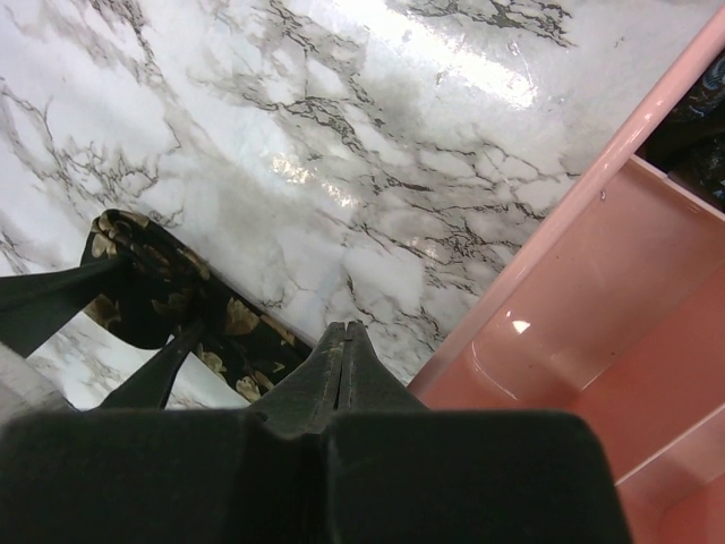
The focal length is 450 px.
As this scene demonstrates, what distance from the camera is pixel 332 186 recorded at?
0.212 meters

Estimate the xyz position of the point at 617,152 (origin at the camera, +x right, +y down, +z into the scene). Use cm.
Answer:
(5.4, -2.6, 9.4)

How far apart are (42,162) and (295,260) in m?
0.197

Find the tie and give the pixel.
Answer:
(171,297)

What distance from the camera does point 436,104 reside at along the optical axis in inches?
7.22

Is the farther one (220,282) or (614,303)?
(220,282)

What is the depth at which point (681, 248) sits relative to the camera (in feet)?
0.533

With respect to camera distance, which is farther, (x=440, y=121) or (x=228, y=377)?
(x=228, y=377)

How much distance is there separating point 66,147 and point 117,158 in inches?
1.78

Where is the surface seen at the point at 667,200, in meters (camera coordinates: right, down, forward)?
(0.110, -0.027, 0.160)

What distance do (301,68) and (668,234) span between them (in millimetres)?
167

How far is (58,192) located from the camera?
0.959ft

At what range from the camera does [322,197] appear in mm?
216

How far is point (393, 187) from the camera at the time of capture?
20.0 centimetres

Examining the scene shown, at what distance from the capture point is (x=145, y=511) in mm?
30

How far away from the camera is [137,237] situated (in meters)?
0.248

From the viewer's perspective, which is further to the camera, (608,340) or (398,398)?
(608,340)

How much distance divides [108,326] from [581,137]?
0.818ft

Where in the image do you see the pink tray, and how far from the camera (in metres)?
(590,341), 0.184 metres
